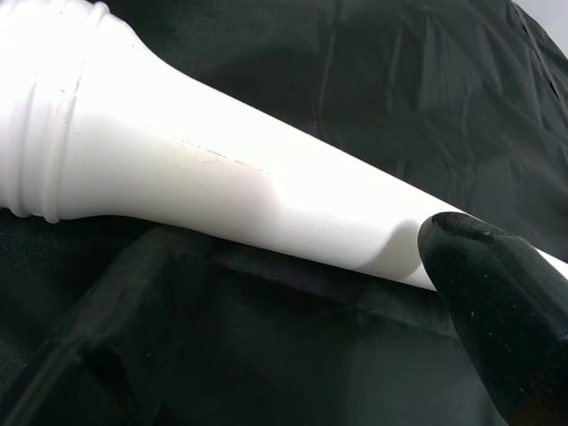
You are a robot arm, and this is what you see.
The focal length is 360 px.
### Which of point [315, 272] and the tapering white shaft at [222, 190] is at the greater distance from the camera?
point [315, 272]

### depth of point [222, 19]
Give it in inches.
4.8 in

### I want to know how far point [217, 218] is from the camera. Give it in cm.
8.5 cm

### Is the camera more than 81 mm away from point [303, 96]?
yes

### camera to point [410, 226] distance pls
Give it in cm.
10.5 cm

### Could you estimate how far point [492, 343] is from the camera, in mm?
66 mm

